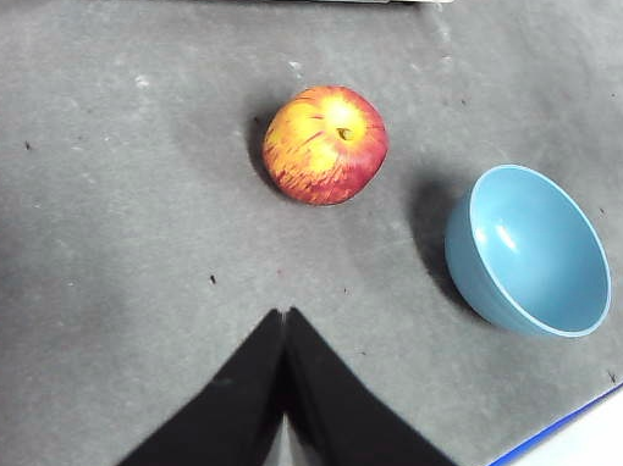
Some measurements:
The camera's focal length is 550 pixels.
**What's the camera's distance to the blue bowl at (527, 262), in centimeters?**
42.7 centimeters.

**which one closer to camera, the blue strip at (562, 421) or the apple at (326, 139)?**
The apple.

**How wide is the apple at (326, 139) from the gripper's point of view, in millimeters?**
77 millimeters.

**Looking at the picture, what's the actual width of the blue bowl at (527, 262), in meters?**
0.115 meters.

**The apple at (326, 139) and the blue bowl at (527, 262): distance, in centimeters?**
20.8 centimeters.

